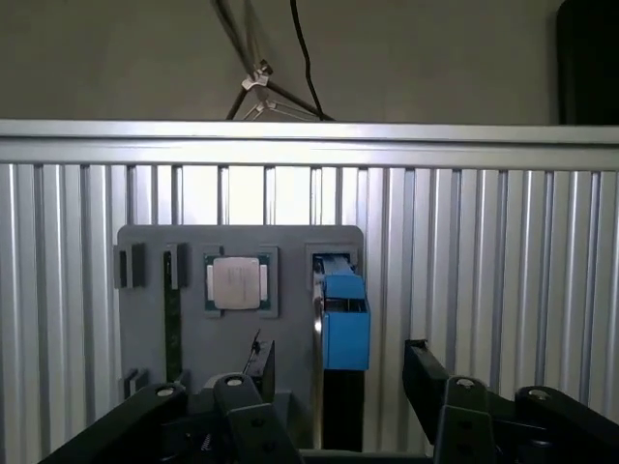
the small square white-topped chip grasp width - 3.8cm.
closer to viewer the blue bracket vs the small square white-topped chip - The blue bracket.
